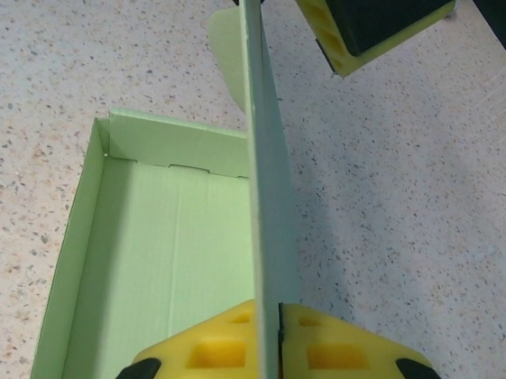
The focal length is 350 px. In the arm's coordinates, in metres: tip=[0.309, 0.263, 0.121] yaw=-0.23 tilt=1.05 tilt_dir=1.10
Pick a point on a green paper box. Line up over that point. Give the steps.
Green paper box: at (162, 240)
Where the gripper would land: (196, 360)
Gap right in the image ≈ -0.027 m
Gap up in the image ≈ 0.062 m
Image right, in the arm's axes = (cos(yaw), sin(yaw)) = (cos(-0.23), sin(-0.23)) = (0.974, -0.228)
Image up, in the arm's axes = (-sin(yaw), cos(yaw)) = (0.228, 0.974)
Move = gap right * image right + gap up * image up = -0.027 * (0.974, -0.228) + 0.062 * (0.228, 0.974) = (-0.012, 0.067) m
New position = tip + move = (0.309, 0.263) + (-0.012, 0.067) = (0.297, 0.330) m
Distance to move = sqrt((-0.012)^2 + 0.067^2) = 0.068 m
Lined up already (within 0.02 m)? 0.068 >= 0.02, so no
